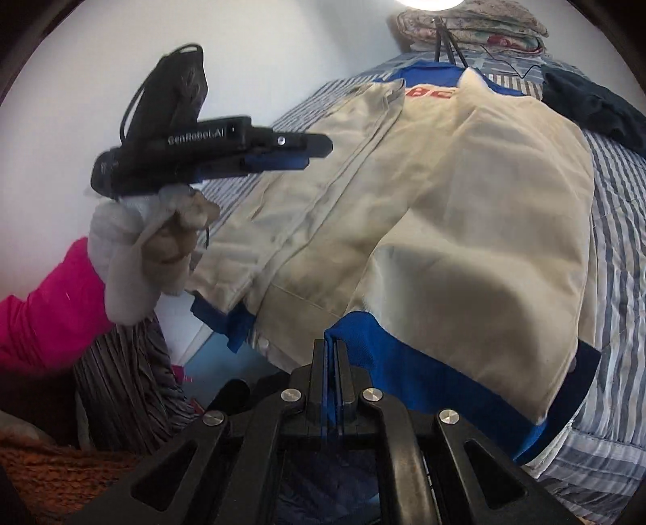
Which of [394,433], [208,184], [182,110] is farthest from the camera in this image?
[208,184]

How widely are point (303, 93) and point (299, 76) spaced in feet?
0.213

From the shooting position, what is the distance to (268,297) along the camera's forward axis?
262mm

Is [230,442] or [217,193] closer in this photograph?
[230,442]

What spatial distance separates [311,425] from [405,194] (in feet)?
0.880

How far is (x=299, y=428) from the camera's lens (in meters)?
0.068

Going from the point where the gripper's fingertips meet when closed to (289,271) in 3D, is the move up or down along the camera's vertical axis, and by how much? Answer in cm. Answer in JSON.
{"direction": "up", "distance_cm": 4.1}

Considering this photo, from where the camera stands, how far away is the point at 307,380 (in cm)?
9.0

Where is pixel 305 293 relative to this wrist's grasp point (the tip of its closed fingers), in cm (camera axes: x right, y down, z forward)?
(-2.3, -1.9, 12.0)

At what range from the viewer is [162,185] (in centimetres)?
13.6

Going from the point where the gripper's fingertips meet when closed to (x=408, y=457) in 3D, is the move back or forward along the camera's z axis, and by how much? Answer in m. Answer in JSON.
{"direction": "back", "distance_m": 0.081}

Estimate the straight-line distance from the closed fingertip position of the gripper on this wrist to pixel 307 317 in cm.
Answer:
11.2

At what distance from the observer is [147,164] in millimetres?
122

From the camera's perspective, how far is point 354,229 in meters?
0.265

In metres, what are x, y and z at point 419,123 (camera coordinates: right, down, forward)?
(0.153, -0.251, 0.329)

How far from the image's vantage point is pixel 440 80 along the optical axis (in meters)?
0.405

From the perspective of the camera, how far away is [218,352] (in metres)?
0.632

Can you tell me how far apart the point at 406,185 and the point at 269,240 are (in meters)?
0.178

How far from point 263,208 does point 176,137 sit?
0.175 m

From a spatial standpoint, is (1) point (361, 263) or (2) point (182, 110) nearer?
(2) point (182, 110)

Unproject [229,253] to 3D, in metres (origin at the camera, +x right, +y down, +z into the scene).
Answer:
(-0.117, -0.027, 0.281)

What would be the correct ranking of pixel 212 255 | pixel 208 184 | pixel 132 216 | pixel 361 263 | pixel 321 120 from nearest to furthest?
pixel 132 216 → pixel 361 263 → pixel 212 255 → pixel 321 120 → pixel 208 184

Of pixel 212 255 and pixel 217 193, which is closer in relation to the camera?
pixel 212 255

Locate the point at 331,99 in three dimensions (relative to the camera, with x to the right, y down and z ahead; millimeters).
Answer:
(14, -488, 551)

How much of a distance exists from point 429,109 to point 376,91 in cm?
10.5

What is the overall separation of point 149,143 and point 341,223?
8.30 inches

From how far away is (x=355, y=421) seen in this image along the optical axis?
71 mm
